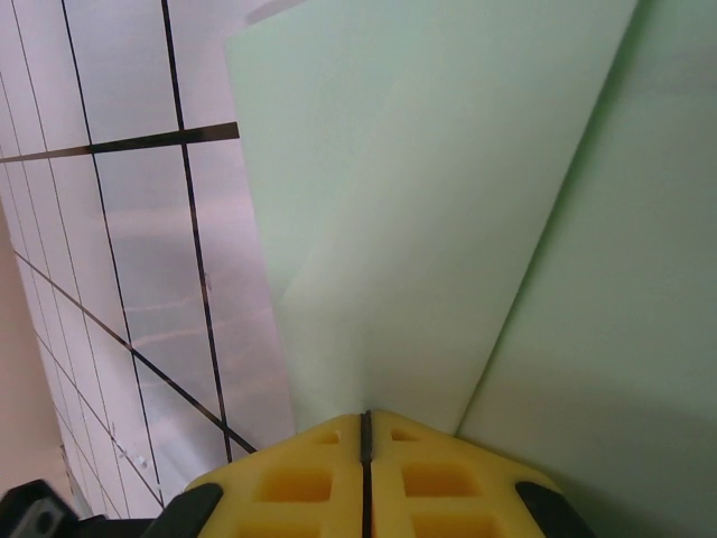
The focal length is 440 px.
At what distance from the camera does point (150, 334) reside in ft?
0.651

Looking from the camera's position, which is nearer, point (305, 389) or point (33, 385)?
point (305, 389)

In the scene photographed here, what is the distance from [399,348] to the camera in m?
0.085

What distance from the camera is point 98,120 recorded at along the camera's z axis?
0.186 m

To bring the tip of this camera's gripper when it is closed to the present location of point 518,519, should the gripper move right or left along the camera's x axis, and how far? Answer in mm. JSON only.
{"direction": "right", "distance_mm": 18}

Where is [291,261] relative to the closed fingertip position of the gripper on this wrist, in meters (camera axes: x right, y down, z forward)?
(-0.018, -0.037, 0.010)

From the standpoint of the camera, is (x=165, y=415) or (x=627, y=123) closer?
(x=627, y=123)

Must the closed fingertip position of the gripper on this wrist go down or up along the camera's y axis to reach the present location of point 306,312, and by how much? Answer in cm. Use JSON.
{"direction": "up", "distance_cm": 2.5}

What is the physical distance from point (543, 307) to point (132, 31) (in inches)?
5.95

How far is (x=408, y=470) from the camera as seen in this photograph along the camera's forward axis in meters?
0.069

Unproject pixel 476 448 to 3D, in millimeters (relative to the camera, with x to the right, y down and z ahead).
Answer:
(20, 29, 73)

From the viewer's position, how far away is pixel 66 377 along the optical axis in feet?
1.402

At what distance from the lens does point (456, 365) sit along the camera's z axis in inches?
2.98

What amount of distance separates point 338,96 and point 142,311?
0.158 m

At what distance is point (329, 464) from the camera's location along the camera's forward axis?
0.069 metres

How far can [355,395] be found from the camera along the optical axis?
3.83 inches

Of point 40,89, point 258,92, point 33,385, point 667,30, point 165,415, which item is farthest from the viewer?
point 33,385

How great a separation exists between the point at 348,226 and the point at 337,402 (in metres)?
0.042

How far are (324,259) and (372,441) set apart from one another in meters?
0.038

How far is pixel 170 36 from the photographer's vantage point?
123mm

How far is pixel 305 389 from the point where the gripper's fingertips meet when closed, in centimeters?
2.5

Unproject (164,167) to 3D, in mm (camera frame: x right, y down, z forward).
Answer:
(-64, -35, 146)

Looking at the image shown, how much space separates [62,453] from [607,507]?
2.472 ft

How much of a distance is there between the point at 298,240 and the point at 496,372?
2.03 inches

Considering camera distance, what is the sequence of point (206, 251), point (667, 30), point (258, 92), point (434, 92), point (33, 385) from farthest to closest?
point (33, 385), point (206, 251), point (258, 92), point (434, 92), point (667, 30)

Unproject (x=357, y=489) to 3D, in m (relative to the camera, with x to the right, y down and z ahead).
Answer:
(0.000, 0.030, 0.062)
